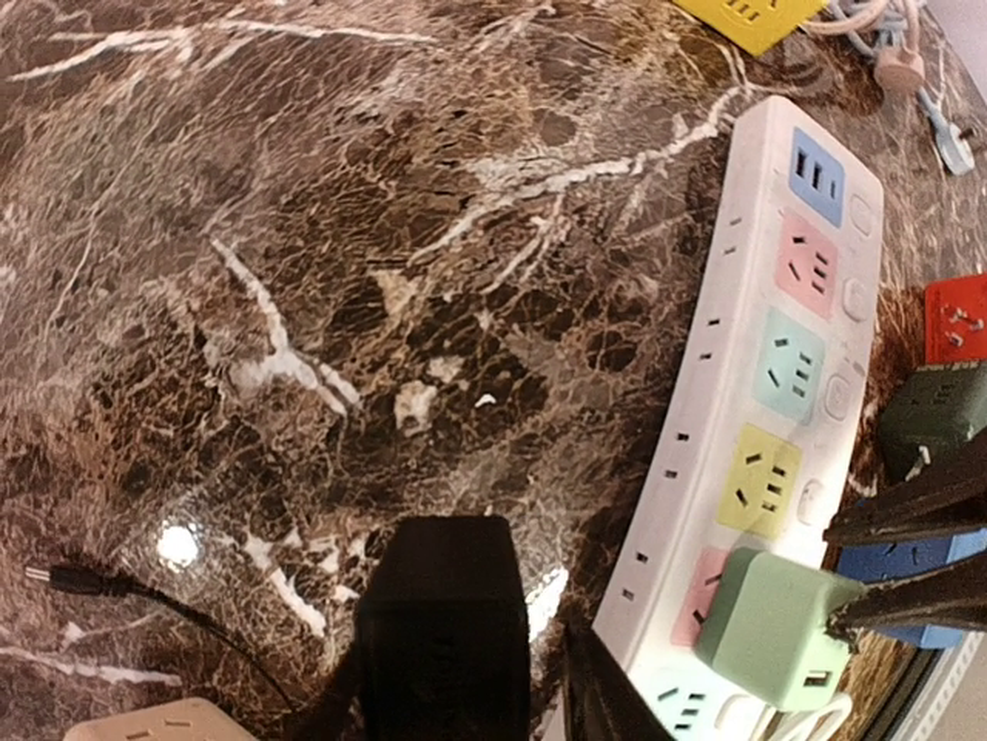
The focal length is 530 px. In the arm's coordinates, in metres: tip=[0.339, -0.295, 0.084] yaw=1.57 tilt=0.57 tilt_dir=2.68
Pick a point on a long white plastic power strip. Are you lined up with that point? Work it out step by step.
Long white plastic power strip: pixel (756, 446)
Spot straight below the gripper: (492, 653)
Error right in the picture ≈ 0.102 m
Error up in the picture ≈ 0.033 m
Picture right, in the arm's axes = (cos(yaw), sin(yaw)) = (cos(1.57), sin(1.57)) = (0.001, 1.000)
Picture up, in the arm's axes = (-sin(yaw), cos(yaw)) = (-1.000, 0.001)
Move = error right × picture right + error up × picture up = 0.102 × (0.001, 1.000) + 0.033 × (-1.000, 0.001) = (-0.033, 0.102) m
Target = tip + move = (0.339, -0.295) + (-0.033, 0.102) = (0.306, -0.193) m
Length of the move = √((-0.033)² + 0.102²) = 0.107 m
Lined up (within 0.02 m)? 0.107 ≥ 0.02, so no
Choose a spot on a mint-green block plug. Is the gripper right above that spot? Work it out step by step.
Mint-green block plug: pixel (765, 641)
Spot straight below the gripper: (492, 653)
Error right in the picture ≈ 0.083 m
Error up in the picture ≈ -0.020 m, after correcting for the viewing angle (in raw pixels, the point is above the landing spot)
Picture right, in the arm's axes = (cos(yaw), sin(yaw)) = (cos(1.57), sin(1.57)) = (0.001, 1.000)
Picture up, in the arm's axes = (-sin(yaw), cos(yaw)) = (-1.000, 0.001)
Move = error right × picture right + error up × picture up = 0.083 × (0.001, 1.000) + (-0.020) × (-1.000, 0.001) = (0.020, 0.083) m
Target = tip + move = (0.339, -0.295) + (0.020, 0.083) = (0.359, -0.212) m
Length of the move = √(0.020² + 0.083²) = 0.085 m
Lined up (within 0.02 m)? 0.085 ≥ 0.02, so no
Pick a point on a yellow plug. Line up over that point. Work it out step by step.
Yellow plug: pixel (756, 23)
Spot straight below the gripper: (492, 653)
Error right in the picture ≈ 0.146 m
Error up in the picture ≈ 0.222 m
Picture right, in the arm's axes = (cos(yaw), sin(yaw)) = (cos(1.57), sin(1.57)) = (0.001, 1.000)
Picture up, in the arm's axes = (-sin(yaw), cos(yaw)) = (-1.000, 0.001)
Move = error right × picture right + error up × picture up = 0.146 × (0.001, 1.000) + 0.222 × (-1.000, 0.001) = (-0.222, 0.146) m
Target = tip + move = (0.339, -0.295) + (-0.222, 0.146) = (0.117, -0.149) m
Length of the move = √((-0.222)² + 0.146²) = 0.266 m
Already lined up (within 0.02 m)? 0.266 ≥ 0.02, so no
